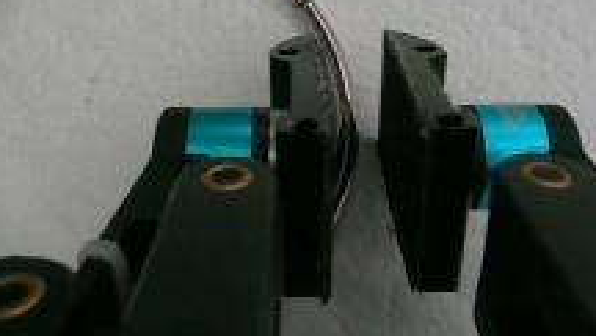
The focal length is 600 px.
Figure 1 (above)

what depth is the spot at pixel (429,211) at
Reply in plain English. I'd estimate 3.1 inches.
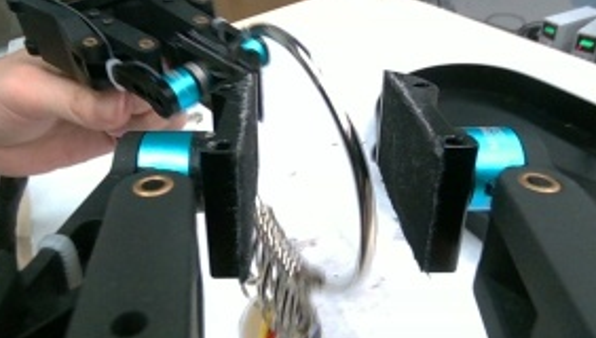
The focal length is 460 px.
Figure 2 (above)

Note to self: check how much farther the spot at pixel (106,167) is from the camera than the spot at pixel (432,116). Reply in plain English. 12.9 inches, approximately.
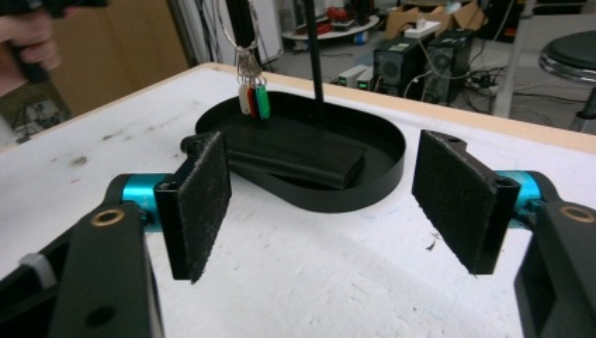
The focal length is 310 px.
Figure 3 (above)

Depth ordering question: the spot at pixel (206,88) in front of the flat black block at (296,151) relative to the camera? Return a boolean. false
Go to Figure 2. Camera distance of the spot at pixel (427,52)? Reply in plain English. The spot at pixel (427,52) sits about 21.0 inches away.
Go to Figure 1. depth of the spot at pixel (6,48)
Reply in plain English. Maybe 4.5 inches.
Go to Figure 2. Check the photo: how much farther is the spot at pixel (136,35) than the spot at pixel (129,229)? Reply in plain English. Estimated 4.6 inches.
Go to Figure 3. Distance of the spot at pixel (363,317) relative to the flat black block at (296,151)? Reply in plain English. Close to 6.6 inches.
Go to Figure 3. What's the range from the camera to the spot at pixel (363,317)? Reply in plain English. About 8.4 inches from the camera.
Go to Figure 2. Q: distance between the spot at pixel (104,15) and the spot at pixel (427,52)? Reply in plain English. roughly 16.6 inches
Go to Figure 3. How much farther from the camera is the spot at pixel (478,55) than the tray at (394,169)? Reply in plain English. Roughly 61.7 inches farther from the camera.
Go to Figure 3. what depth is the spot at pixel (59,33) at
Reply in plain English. About 55.5 inches from the camera.
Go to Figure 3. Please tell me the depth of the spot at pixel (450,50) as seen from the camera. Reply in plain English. About 58.4 inches from the camera.
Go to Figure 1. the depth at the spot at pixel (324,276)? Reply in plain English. Around 3.1 inches.
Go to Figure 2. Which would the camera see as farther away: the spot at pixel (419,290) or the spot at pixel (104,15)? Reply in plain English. I'd go with the spot at pixel (419,290).
